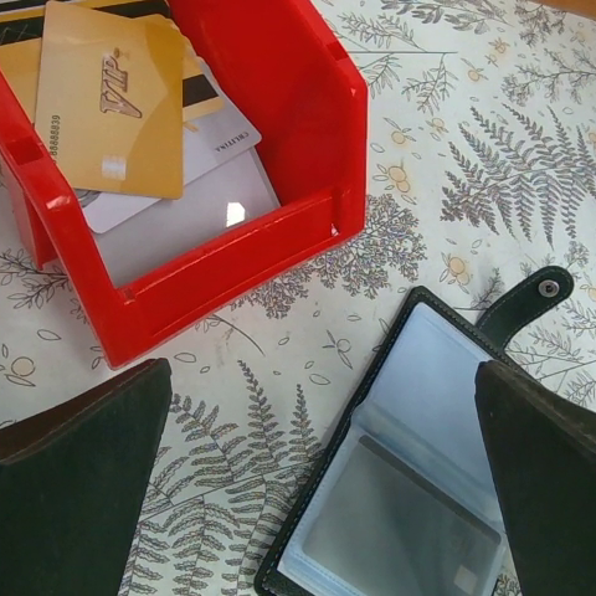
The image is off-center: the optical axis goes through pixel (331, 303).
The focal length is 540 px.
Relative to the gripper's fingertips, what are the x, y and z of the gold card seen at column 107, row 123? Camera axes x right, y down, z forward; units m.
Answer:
-0.085, -0.089, 0.058
